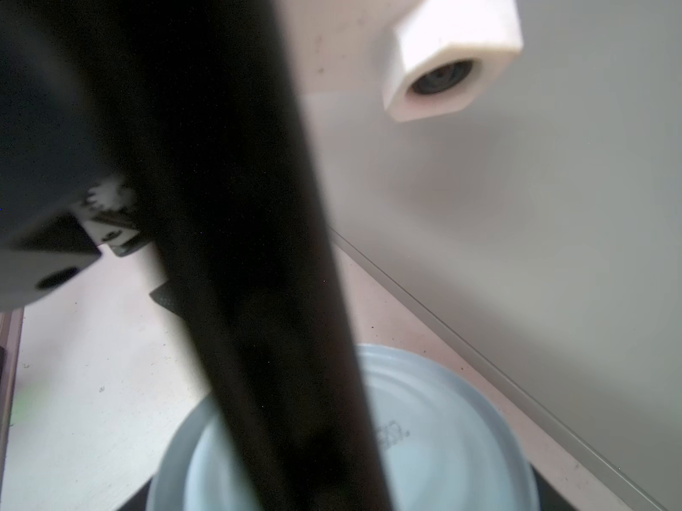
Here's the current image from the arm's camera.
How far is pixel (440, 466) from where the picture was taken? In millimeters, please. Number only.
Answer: 69
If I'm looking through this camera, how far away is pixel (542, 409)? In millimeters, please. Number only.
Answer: 218
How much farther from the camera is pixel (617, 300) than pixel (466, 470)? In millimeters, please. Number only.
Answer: 79
